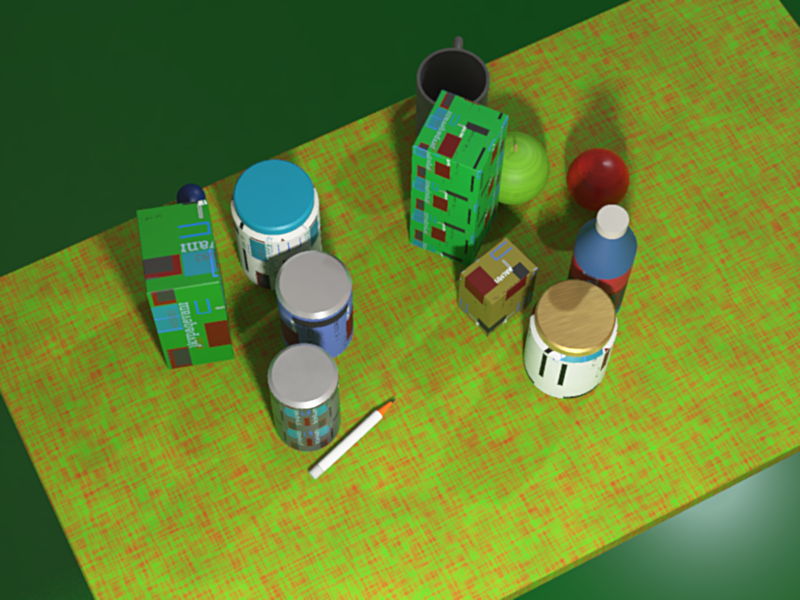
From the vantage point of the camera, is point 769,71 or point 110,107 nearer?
point 769,71

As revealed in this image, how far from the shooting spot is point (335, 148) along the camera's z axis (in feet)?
6.023

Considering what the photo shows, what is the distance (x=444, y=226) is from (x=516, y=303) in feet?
0.351

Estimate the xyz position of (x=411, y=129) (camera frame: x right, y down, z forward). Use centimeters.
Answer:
(1.2, -18.5, 184.7)

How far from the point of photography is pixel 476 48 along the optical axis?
9.827ft

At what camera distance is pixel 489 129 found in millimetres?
1616

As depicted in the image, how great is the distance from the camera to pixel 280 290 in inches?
64.51

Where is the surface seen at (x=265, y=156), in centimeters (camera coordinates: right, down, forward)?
(-22.9, -24.4, 289.6)

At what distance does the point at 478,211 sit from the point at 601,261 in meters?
0.133

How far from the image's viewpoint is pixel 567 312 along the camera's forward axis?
5.336 feet

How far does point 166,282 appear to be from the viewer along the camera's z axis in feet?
5.142

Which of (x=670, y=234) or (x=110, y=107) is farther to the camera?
(x=110, y=107)

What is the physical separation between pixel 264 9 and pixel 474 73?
1.302 m

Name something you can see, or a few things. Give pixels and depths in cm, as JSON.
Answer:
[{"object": "pen", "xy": [349, 441], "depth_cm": 167.8}]

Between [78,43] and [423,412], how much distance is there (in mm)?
1526

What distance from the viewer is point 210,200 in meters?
1.807

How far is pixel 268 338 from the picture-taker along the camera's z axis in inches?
68.39
